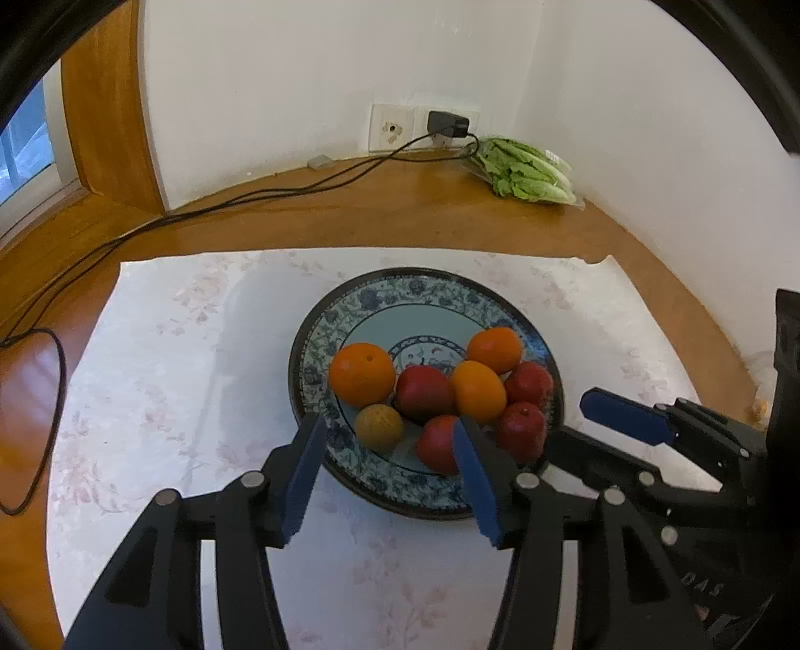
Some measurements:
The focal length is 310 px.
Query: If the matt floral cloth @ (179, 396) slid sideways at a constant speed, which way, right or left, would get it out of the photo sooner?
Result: left
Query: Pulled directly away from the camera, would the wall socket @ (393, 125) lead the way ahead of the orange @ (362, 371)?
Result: yes
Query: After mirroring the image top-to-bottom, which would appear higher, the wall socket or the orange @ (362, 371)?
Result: the orange
